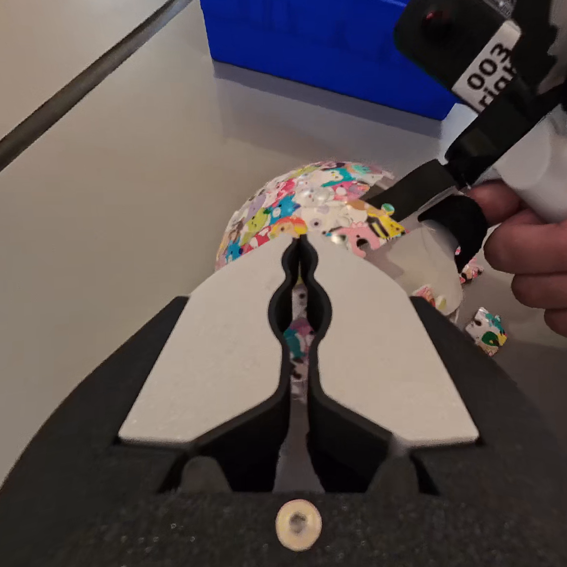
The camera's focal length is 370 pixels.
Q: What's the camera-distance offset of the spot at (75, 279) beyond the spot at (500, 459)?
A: 210 millimeters
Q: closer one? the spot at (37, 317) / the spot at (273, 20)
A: the spot at (37, 317)
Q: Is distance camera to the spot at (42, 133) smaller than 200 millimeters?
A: no
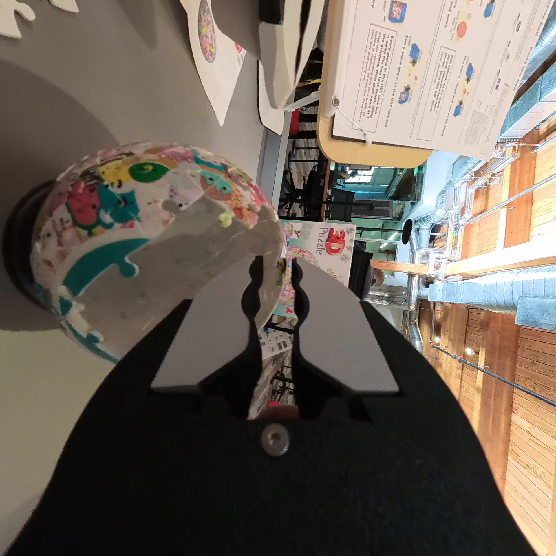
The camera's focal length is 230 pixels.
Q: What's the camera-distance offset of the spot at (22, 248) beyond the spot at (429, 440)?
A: 67 millimeters
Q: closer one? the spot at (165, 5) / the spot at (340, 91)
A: the spot at (165, 5)
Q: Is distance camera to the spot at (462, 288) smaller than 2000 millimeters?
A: no
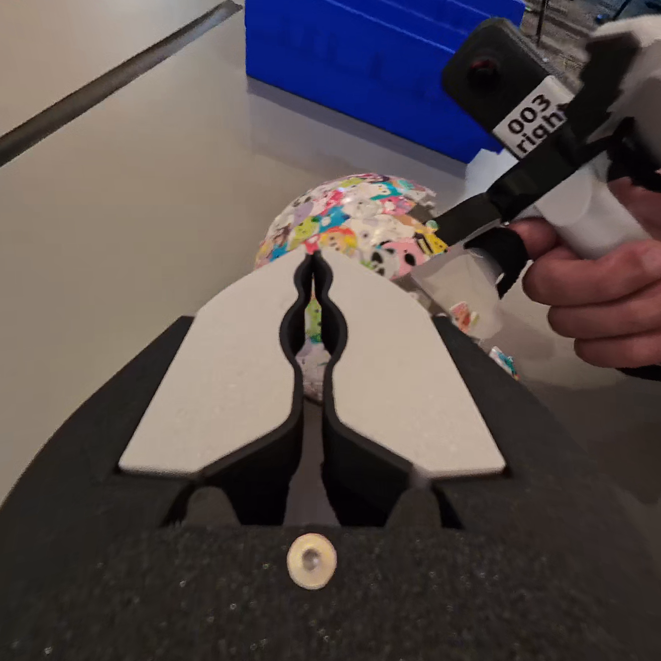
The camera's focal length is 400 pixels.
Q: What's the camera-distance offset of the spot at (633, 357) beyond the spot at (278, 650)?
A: 143 millimeters
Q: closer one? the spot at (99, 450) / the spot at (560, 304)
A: the spot at (99, 450)
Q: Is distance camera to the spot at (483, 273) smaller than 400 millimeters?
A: yes
